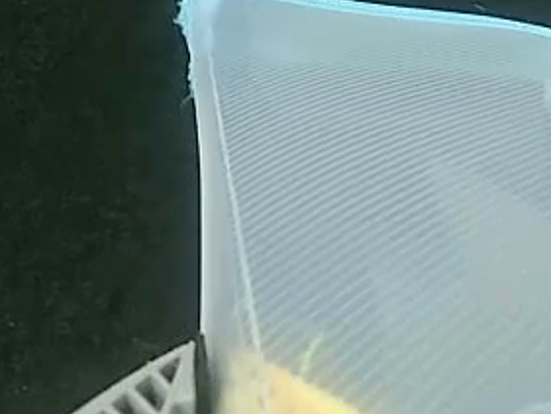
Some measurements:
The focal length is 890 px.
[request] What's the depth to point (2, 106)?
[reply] Around 27.5 cm.
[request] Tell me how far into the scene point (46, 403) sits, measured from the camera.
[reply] Looks like 23.0 cm.
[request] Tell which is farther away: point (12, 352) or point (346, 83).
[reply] Point (346, 83), I'd say.
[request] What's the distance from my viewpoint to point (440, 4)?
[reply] 30.0 cm.
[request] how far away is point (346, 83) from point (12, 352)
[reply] Best guess: 12.6 cm.
